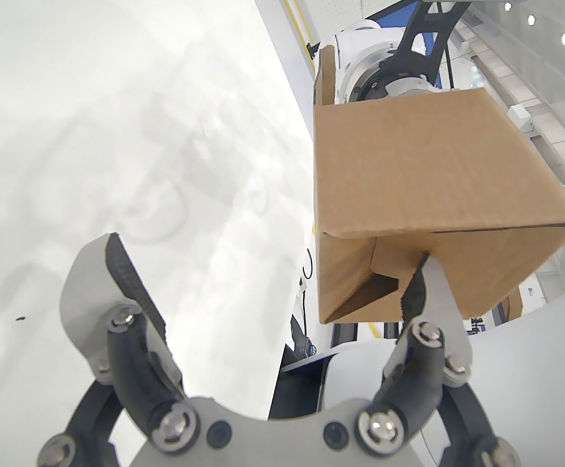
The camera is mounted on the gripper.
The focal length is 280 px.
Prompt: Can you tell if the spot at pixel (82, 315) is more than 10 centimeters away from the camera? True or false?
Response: false

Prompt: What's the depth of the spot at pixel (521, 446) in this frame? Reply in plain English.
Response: The z-distance from the camera to the spot at pixel (521, 446) is 29.5 centimeters.

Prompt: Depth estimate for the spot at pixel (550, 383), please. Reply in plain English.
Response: Relative to the camera, the spot at pixel (550, 383) sits at a depth of 29.3 centimeters.

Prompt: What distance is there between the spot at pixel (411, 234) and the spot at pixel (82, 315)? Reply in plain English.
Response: Taking depth into account, the spot at pixel (411, 234) and the spot at pixel (82, 315) are 10.0 centimeters apart.

